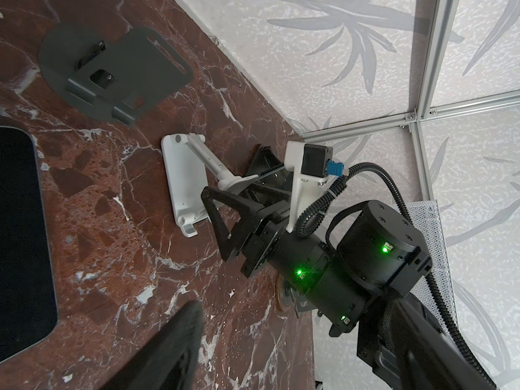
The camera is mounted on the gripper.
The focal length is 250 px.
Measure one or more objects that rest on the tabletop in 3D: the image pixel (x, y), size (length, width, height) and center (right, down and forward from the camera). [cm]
1. dark gray metal stand: [121, 80], [8.7, 6.3, 9.6], [-12.4, -11.3, 23.2] cm

